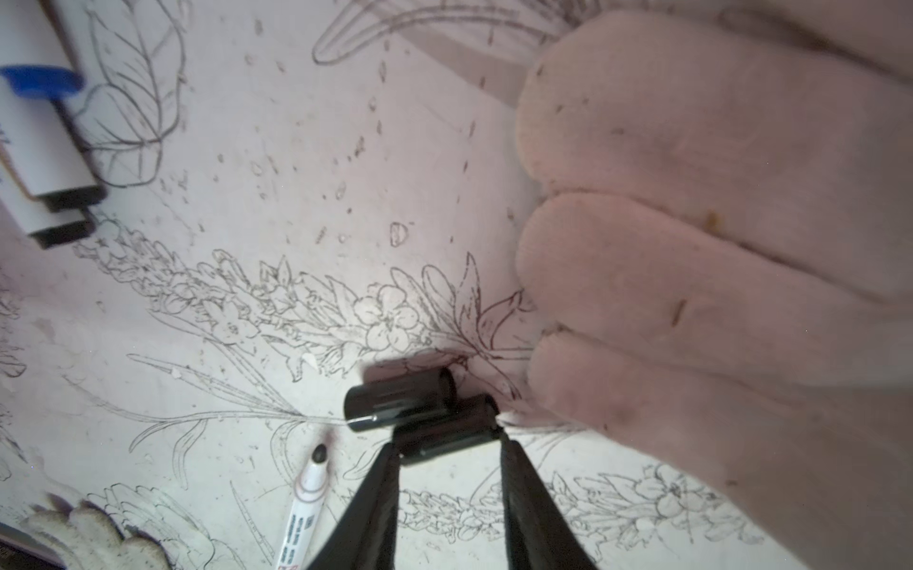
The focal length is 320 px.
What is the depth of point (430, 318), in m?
0.094
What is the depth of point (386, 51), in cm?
7.1
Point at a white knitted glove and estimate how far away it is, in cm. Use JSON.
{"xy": [714, 258], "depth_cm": 6.3}
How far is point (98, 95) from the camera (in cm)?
9.1
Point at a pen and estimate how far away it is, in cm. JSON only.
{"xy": [309, 497], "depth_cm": 12.4}
